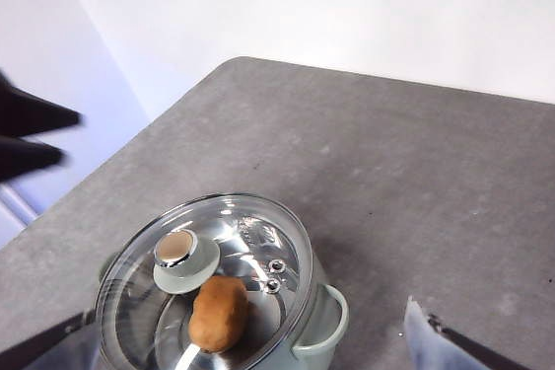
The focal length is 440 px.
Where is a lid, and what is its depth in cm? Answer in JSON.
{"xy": [244, 237], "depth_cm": 52.8}
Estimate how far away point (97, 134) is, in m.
1.529
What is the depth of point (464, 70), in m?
0.705
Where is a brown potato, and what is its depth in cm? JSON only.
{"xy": [219, 318], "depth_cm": 46.3}
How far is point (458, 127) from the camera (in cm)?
67.3
